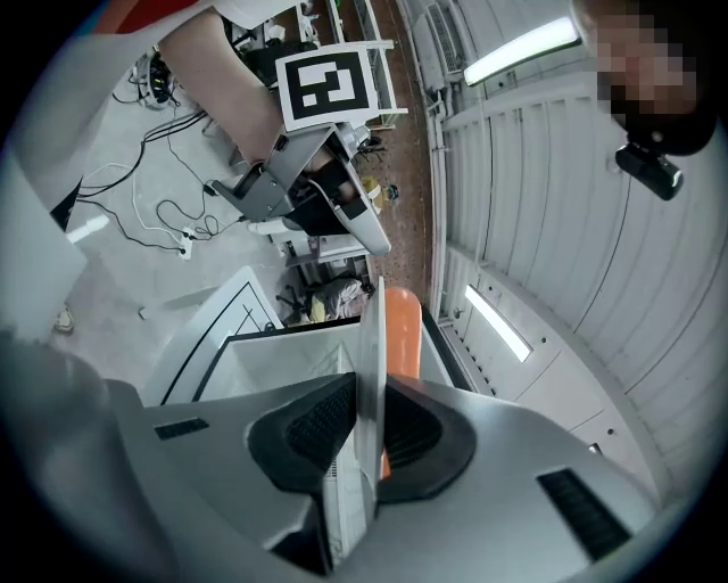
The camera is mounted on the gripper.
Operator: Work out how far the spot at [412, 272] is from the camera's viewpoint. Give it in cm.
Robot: 310.6cm.
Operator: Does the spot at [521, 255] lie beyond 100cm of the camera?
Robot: Yes.
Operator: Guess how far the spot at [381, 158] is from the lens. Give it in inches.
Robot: 83.1in.
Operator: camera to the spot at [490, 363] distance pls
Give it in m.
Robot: 2.173m.
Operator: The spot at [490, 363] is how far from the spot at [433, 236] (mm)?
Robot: 2199mm.
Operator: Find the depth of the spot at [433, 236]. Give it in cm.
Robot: 257.6cm.
